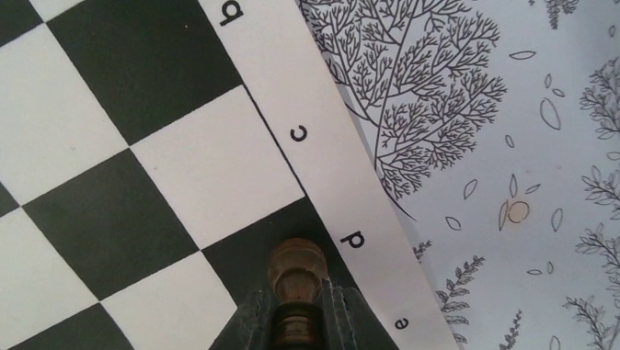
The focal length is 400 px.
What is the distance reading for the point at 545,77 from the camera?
0.383 feet

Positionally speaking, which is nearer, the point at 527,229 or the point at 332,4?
the point at 332,4

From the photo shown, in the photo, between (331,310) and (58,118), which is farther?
(58,118)

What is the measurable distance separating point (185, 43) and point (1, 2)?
4.6 cm

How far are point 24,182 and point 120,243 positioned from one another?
0.104 feet

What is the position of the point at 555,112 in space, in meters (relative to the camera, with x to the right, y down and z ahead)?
(0.074, -0.019, 0.120)

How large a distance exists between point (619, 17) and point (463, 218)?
2.82 inches

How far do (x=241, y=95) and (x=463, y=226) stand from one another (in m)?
0.081

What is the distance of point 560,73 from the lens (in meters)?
0.117

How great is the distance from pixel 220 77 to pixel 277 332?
67 millimetres

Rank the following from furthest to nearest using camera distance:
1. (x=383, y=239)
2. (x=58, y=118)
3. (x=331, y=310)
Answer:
(x=383, y=239) > (x=58, y=118) > (x=331, y=310)

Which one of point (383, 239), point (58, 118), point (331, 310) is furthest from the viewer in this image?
point (383, 239)

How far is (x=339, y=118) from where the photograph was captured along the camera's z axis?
11.3 centimetres

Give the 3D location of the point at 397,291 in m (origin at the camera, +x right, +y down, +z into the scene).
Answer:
(0.029, 0.038, 0.131)

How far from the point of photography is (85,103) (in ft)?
0.341

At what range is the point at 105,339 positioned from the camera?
125mm

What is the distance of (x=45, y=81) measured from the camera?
0.101m

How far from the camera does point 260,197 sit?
0.384 ft

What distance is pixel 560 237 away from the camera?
13.4cm

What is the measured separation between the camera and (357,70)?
110 millimetres

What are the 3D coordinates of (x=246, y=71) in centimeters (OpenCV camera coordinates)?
(-1.7, -2.8, 10.6)

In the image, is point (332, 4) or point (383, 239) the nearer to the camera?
point (332, 4)

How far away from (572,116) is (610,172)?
2.5 centimetres
